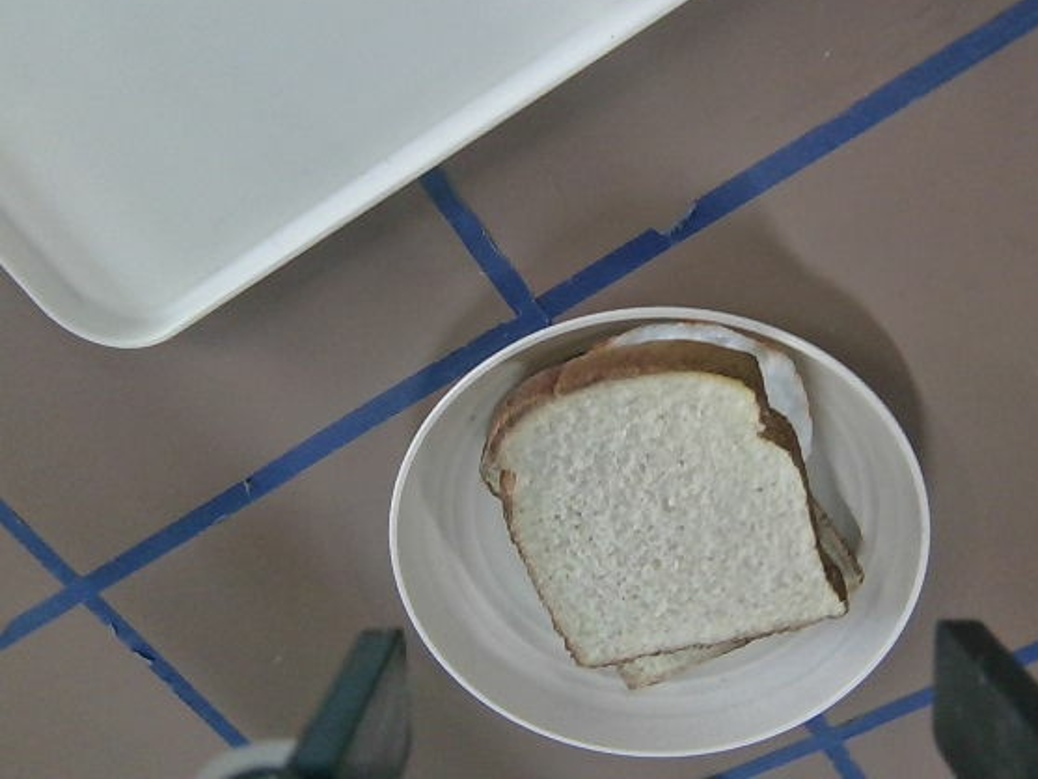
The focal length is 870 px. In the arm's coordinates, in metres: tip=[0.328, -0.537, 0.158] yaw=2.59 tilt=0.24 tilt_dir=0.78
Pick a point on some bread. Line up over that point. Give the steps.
Bread: pixel (643, 466)
Where the gripper would land: (658, 391)
Error right in the picture ≈ -0.005 m
Error up in the picture ≈ -0.029 m
Picture right, in the arm's axes = (cos(yaw), sin(yaw)) = (cos(2.59), sin(2.59)) = (-0.852, 0.524)
Picture up, in the arm's axes = (-sin(yaw), cos(yaw)) = (-0.524, -0.852)
Move = error right × picture right + error up × picture up = -0.005 × (-0.852, 0.524) + (-0.029) × (-0.524, -0.852) = (0.019, 0.022) m
Target = tip + move = (0.328, -0.537) + (0.019, 0.022) = (0.347, -0.515) m
Distance to move = √(0.019² + 0.022²) = 0.029 m
Lined up before moving (within 0.02 m)? 0.029 ≥ 0.02, so no
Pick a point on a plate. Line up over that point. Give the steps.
Plate: pixel (470, 601)
Where the gripper would land: (658, 391)
Error right in the picture ≈ -0.076 m
Error up in the picture ≈ -0.113 m
Picture right, in the arm's axes = (cos(yaw), sin(yaw)) = (cos(2.59), sin(2.59)) = (-0.852, 0.524)
Picture up, in the arm's axes = (-sin(yaw), cos(yaw)) = (-0.524, -0.852)
Move = error right × picture right + error up × picture up = -0.076 × (-0.852, 0.524) + (-0.113) × (-0.524, -0.852) = (0.124, 0.056) m
Target = tip + move = (0.328, -0.537) + (0.124, 0.056) = (0.452, -0.481) m
Distance to move = √(0.124² + 0.056²) = 0.136 m
Lined up before moving (within 0.02 m)? 0.136 ≥ 0.02, so no
